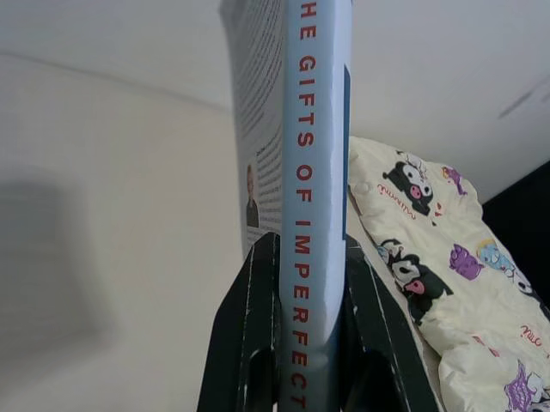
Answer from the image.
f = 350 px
Query: So how far away from us is pixel <322, 379> in this picture?
(1) 3 centimeters
(2) 7 centimeters
Result: 2
Query: Report the point-to-point distance between pixel <446, 243> and pixel <297, 151>.
(1) 230 centimeters
(2) 97 centimeters
(3) 353 centimeters
(4) 149 centimeters
Result: 2
Query: Is pixel <99, 336> set back farther from the camera than pixel <423, 309>?
(1) Yes
(2) No
Result: 2
